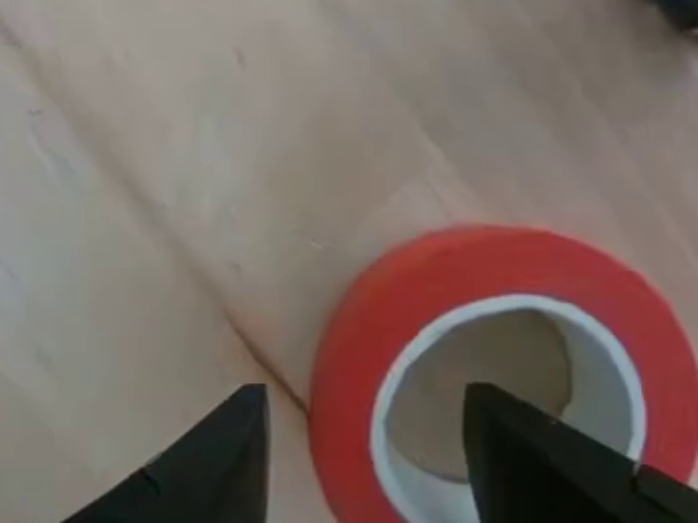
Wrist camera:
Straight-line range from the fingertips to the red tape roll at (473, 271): 28 millimetres.
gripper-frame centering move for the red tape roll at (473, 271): 15 millimetres right / 23 millimetres up.
